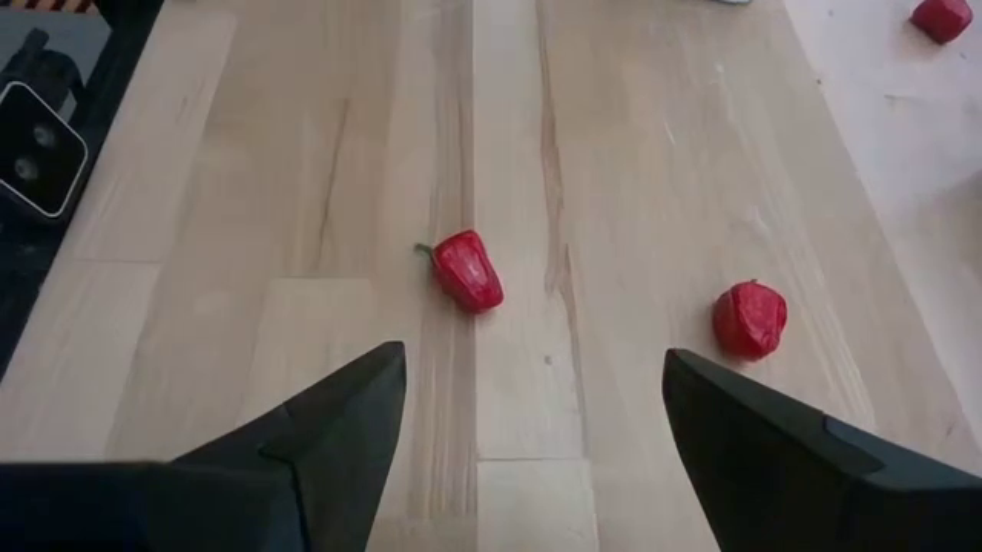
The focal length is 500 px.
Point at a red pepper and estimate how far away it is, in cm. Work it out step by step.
Pixel: (467, 272)
Edge pixels: (447, 238), (481, 314)
Apparent size = √((481 - 447)² + (314 - 238)²) = 83 px
Real size ≈ 3.7 cm
Depth = focal length × real size / apparent size = 500 × 3.7 / 83 = 22.3 cm
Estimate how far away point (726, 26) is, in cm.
35.2
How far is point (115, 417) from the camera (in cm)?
19.3
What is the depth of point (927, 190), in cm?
30.2
